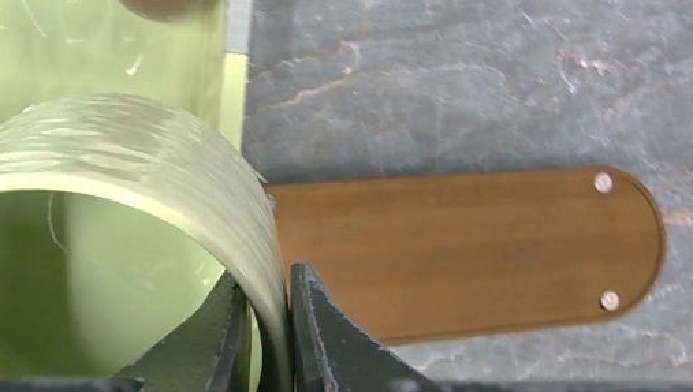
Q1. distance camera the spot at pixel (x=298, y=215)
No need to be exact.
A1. 13 in.

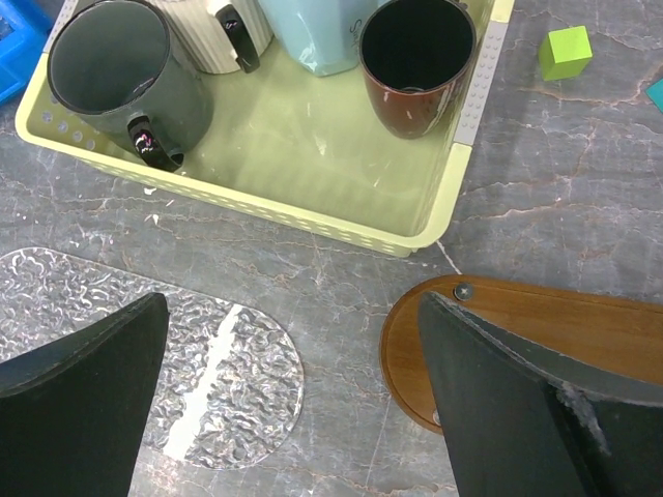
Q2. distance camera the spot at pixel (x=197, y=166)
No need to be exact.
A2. 14 in.

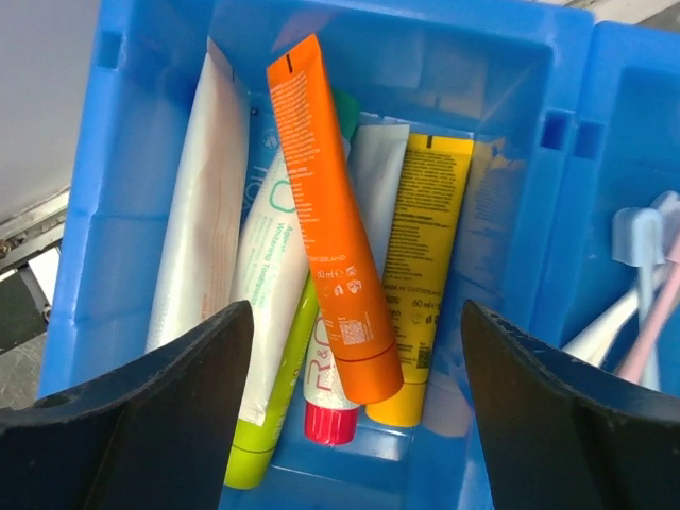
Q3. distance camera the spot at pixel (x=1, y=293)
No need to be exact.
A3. 11 in.

